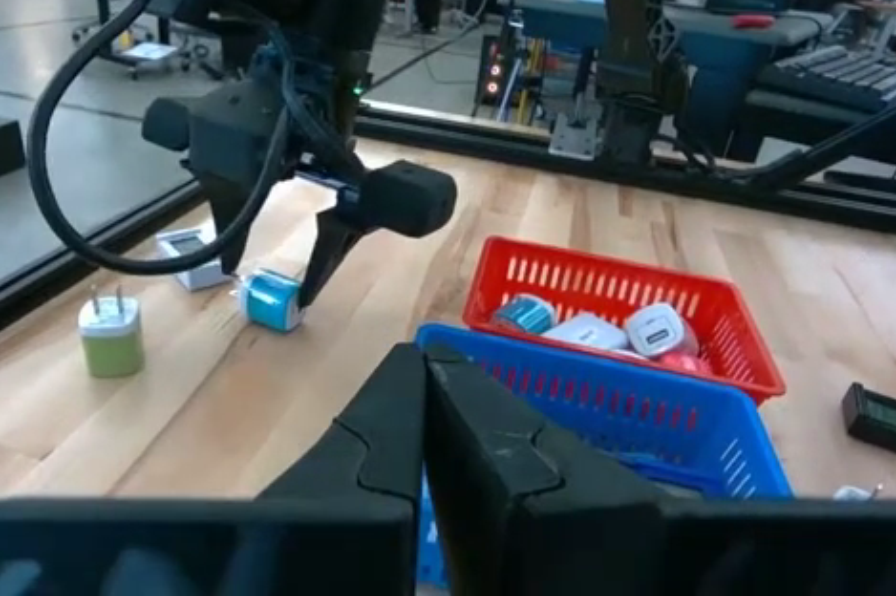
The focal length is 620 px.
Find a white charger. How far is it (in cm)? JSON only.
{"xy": [658, 329], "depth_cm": 35.2}
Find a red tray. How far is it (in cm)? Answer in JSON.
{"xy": [581, 281], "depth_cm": 39.3}
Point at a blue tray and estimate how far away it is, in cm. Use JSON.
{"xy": [671, 423], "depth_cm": 29.0}
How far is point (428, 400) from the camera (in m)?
0.084
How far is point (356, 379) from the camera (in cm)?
35.6
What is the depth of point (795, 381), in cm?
38.6
